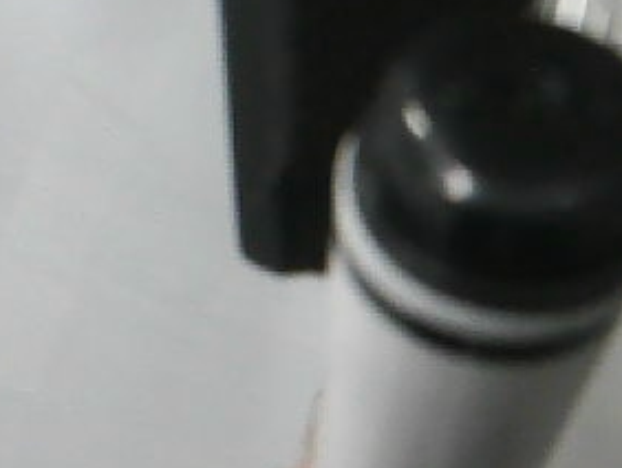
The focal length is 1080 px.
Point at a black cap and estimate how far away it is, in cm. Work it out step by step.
Pixel: (510, 140)
Edges: (509, 23), (509, 307)
Apparent span = 307 − 23 = 284 px
Physical span ≈ 1.4 cm
Depth = focal length × physical span ÷ apparent span = 1080 × 1.4 ÷ 284 = 5.3 cm
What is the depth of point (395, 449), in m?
0.065
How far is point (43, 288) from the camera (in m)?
0.238
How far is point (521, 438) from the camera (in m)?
0.062
